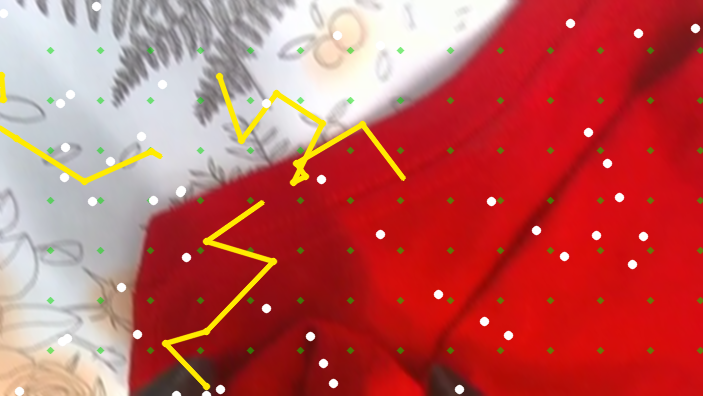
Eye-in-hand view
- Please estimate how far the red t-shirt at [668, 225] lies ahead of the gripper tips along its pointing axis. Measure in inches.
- ~2.0 in
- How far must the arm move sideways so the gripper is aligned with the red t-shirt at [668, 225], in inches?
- right by 3.9 in
